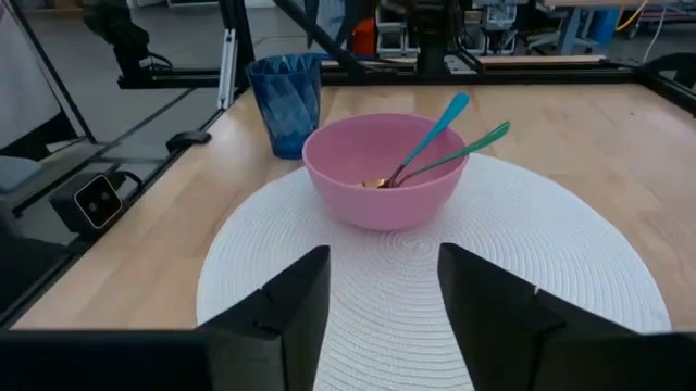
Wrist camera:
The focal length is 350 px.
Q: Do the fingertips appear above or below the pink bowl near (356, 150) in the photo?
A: Below.
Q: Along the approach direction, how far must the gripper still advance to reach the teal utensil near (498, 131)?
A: About 18.9 centimetres.
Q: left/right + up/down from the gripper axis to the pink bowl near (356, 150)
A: Left: 0.4 centimetres, down: 3.0 centimetres.
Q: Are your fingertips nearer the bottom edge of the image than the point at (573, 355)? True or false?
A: False.
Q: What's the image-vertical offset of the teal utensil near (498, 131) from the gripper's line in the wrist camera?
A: Up: 0.6 centimetres.
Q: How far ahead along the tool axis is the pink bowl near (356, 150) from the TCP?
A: About 27.9 centimetres.
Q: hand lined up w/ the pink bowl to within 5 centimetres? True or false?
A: True.
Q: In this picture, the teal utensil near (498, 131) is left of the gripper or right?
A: Right.
